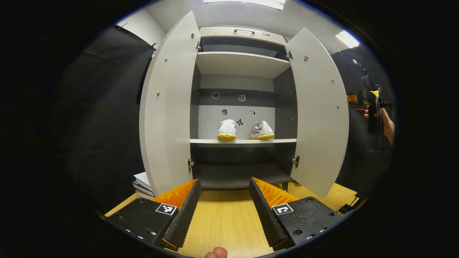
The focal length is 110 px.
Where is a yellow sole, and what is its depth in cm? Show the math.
Location: (222, 136)
Endpoints: (217, 136), (236, 136)
Span in pixels = 236 - 217 = 19 px
Actual span ~ 6.4 cm
Distance = focal length * actual span / span in pixels = 110 * 6.4 / 19 = 37.1 cm
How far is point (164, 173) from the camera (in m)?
0.214
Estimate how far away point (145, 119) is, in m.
0.157
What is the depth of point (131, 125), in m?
0.640
